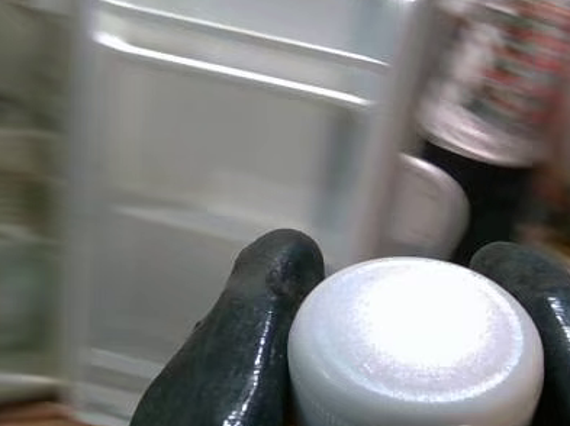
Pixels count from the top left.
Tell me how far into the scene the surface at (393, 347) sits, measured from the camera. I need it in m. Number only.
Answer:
0.063
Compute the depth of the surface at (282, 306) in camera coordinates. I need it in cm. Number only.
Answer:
7.3
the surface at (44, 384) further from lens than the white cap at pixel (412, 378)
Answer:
yep
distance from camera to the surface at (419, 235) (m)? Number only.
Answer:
0.938
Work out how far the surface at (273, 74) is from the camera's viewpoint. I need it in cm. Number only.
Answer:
68.9
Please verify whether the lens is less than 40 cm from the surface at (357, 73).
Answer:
nope
